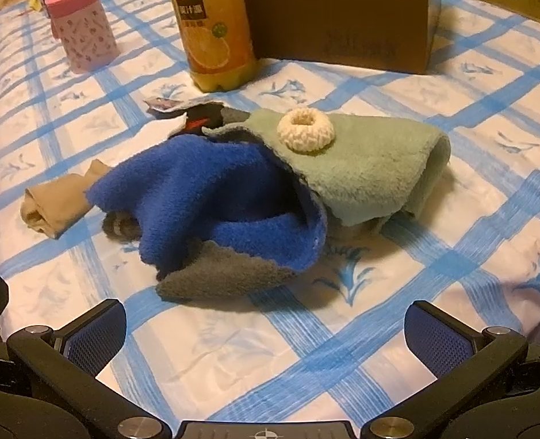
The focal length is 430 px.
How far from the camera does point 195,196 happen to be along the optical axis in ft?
0.935

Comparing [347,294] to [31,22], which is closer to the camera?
[347,294]

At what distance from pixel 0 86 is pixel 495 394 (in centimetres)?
87.8

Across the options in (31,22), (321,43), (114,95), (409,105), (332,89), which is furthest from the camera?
(31,22)

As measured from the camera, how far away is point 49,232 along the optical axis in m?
0.372

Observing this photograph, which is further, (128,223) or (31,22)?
(31,22)

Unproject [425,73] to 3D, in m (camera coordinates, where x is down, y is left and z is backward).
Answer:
(-0.173, -0.187, -0.471)

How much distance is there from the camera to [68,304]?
0.315 meters

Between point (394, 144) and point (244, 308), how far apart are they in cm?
15.4

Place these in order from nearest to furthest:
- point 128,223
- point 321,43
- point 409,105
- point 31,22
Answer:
point 128,223 < point 409,105 < point 321,43 < point 31,22

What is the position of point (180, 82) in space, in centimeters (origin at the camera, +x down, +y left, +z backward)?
(-18.2, 12.0, -54.5)

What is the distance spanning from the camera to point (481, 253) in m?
0.289

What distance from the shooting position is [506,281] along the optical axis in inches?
10.48

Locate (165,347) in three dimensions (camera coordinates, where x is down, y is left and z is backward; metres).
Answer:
(0.088, 0.071, -0.280)

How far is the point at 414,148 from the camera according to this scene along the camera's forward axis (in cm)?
28.5

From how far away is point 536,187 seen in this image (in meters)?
0.323

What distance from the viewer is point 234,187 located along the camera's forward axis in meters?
0.294

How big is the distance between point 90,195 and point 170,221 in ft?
0.325

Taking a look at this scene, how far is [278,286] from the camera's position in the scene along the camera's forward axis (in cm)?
30.1

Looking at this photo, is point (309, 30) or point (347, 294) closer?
point (347, 294)

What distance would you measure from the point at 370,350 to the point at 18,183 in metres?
0.420

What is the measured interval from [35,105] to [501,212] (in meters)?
0.633

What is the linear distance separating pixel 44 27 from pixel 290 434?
1.116 meters
